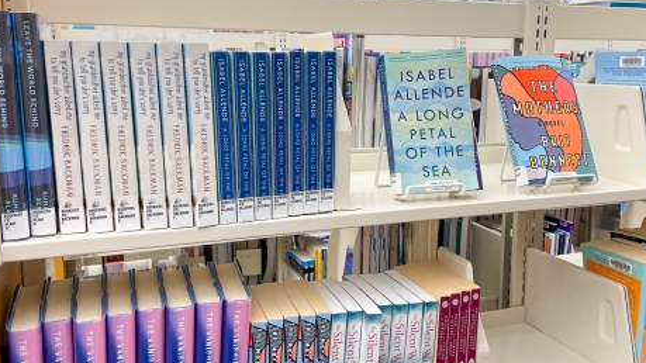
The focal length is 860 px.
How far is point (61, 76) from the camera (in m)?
0.94
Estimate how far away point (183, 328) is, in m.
1.01
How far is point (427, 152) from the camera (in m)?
1.15
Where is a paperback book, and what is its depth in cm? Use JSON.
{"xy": [428, 121], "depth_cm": 116.6}
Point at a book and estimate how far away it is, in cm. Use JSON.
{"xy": [6, 125], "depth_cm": 91.9}
